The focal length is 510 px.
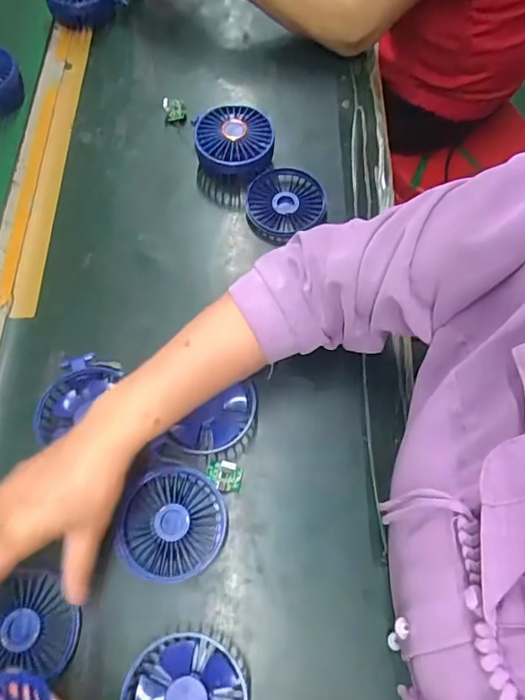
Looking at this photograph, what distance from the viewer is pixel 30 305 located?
521mm

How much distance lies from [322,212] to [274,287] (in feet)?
0.652

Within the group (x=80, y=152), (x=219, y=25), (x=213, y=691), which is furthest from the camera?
(x=219, y=25)

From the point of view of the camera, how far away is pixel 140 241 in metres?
0.548

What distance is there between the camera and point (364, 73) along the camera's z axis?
66.6cm

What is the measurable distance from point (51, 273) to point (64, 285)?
2.0 centimetres

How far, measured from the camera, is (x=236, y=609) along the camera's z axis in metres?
0.416

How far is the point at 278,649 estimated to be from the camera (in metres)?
0.407

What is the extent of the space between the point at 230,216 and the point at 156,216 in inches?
3.19

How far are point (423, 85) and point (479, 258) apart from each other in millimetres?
618

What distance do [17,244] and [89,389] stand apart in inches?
7.59

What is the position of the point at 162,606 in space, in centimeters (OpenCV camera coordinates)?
(-8.2, 20.9, 41.8)

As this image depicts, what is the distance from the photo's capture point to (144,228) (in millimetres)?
551

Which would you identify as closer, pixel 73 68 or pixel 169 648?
pixel 169 648

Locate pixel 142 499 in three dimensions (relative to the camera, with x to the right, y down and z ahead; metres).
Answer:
(-0.102, 0.127, 0.435)

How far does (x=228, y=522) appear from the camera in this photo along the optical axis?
441mm

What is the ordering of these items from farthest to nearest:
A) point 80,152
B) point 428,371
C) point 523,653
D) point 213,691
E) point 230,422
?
point 80,152
point 230,422
point 213,691
point 428,371
point 523,653

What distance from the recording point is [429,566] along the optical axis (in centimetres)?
30.9

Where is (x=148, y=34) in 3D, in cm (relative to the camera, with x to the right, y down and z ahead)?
(-15.3, -42.3, 68.6)

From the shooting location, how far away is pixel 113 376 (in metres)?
0.472

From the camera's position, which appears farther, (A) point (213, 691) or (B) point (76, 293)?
(B) point (76, 293)

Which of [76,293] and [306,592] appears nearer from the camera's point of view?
[306,592]

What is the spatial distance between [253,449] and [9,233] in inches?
13.75
